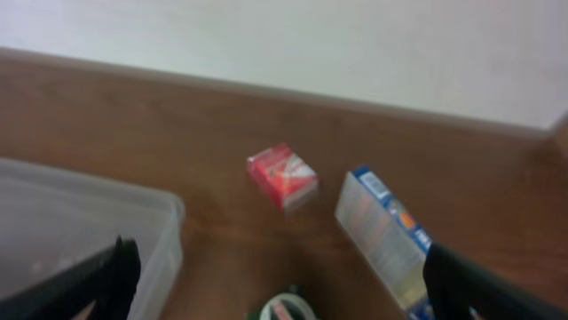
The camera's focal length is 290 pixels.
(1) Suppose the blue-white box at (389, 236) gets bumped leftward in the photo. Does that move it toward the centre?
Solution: yes
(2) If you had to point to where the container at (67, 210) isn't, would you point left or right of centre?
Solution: right
